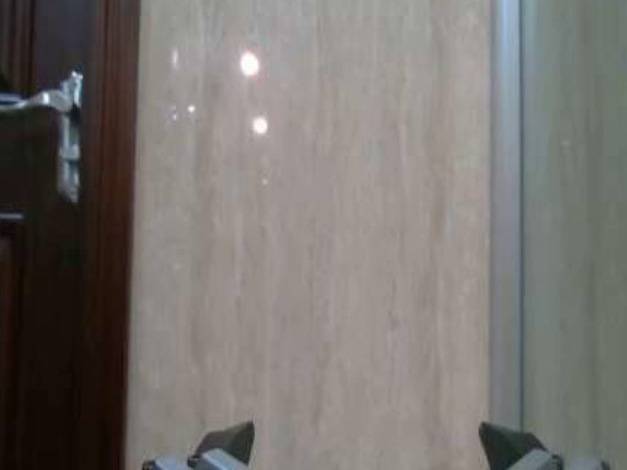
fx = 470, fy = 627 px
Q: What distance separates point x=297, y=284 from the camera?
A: I'd say 26.7 in.
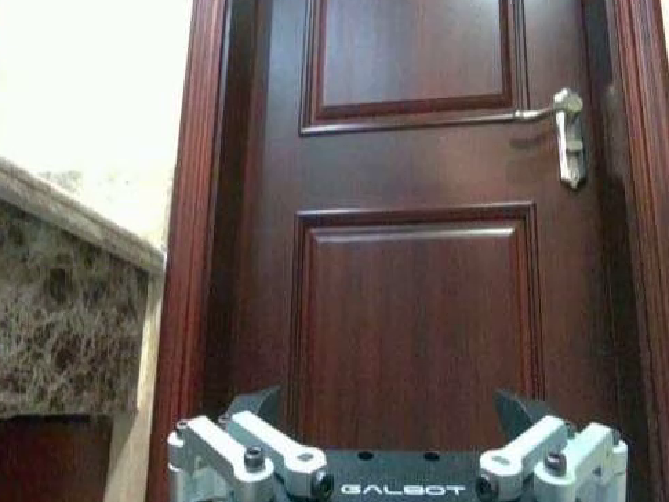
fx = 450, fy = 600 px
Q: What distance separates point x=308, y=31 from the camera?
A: I'd say 39.3 in.
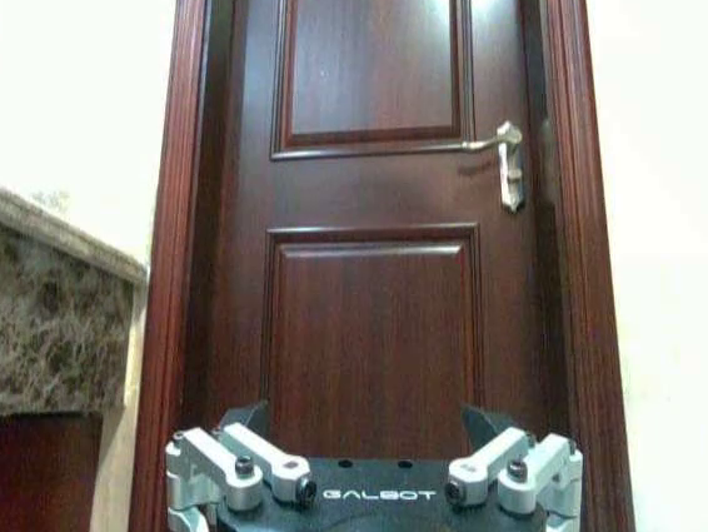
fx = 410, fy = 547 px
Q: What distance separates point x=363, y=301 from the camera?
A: I'd say 34.0 in.
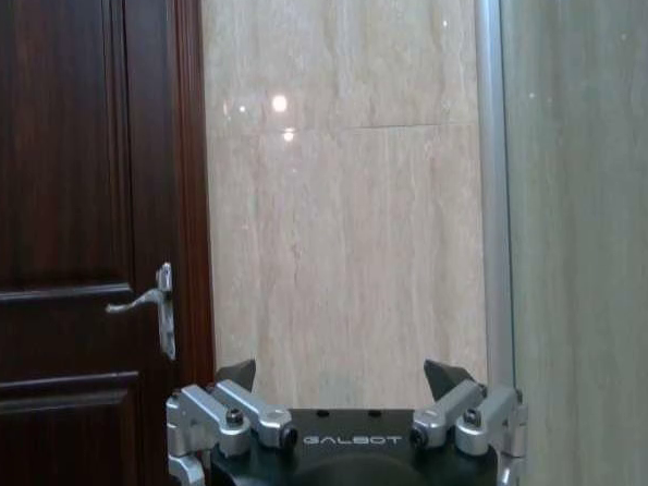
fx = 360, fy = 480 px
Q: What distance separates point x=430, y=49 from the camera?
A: I'd say 26.9 in.
